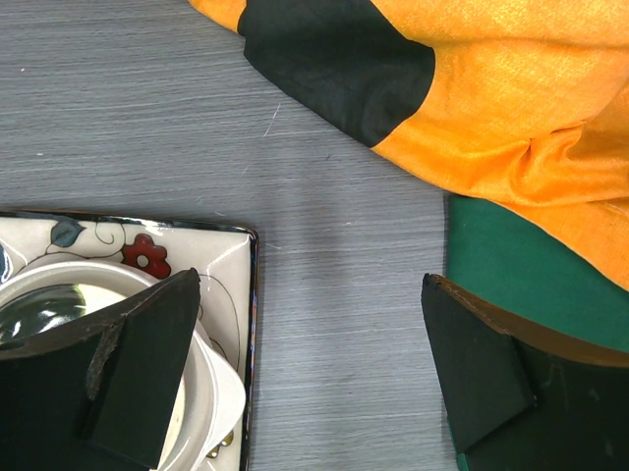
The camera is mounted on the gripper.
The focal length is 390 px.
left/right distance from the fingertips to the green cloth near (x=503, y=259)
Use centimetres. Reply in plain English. My estimate is 13.7 cm right.
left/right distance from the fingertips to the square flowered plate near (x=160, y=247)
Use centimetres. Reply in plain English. My estimate is 11.0 cm left.
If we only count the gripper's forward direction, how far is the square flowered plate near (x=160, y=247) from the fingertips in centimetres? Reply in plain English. 8.8 cm in the pointing direction.
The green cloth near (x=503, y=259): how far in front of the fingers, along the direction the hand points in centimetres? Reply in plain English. That'd be 8.2 cm.
